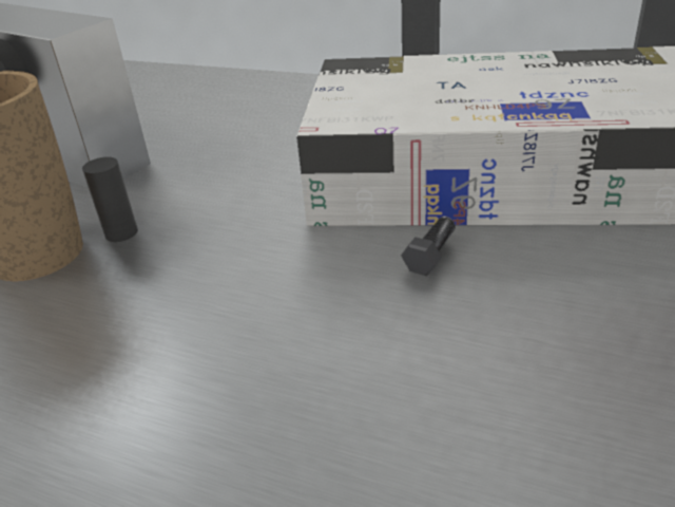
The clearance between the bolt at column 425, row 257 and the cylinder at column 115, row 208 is 17.4cm.
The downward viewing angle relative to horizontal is 35 deg.
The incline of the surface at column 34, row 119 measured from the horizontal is 89 deg.
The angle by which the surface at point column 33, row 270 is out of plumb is 6 deg.
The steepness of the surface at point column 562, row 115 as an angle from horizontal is 0 deg.
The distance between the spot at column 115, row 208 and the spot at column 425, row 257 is 19.2cm.
